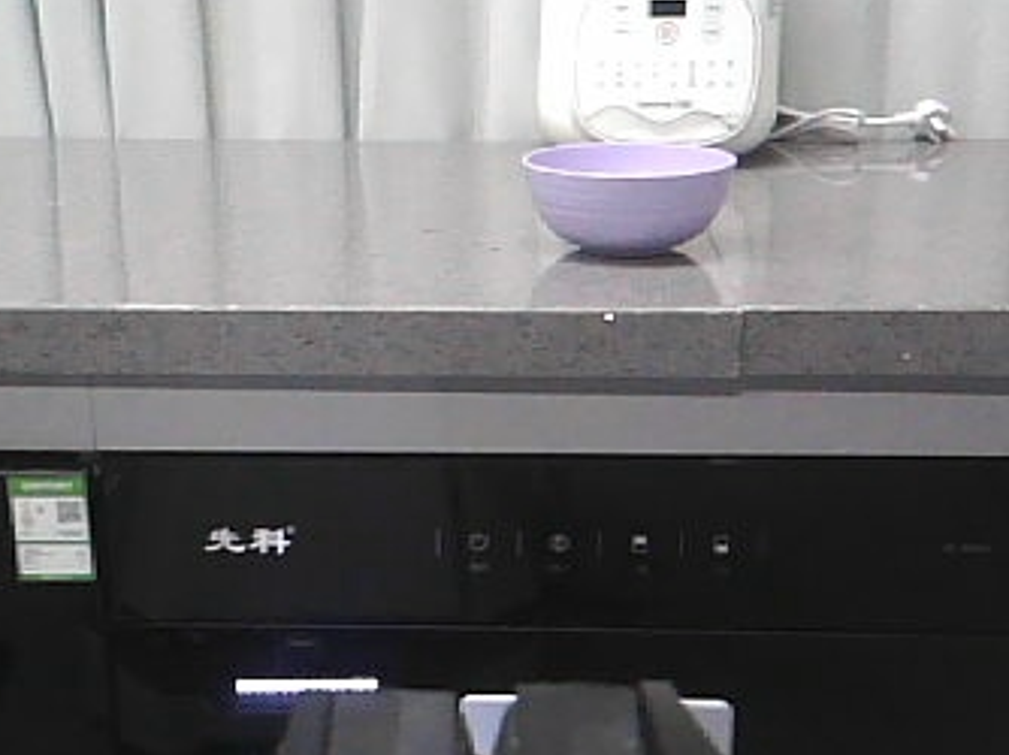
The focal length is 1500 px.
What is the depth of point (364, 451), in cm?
86.6
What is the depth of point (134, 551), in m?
0.890
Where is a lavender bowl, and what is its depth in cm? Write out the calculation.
Position in the image: (608, 197)
Opposite edges: (536, 199), (723, 199)
Size in the image = 723 - 536 = 187 px
Physical size: about 11.4 cm
Depth = focal length * physical size / size in the image = 1500 * 11.4 / 187 = 91.4 cm
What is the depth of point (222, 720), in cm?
92.2
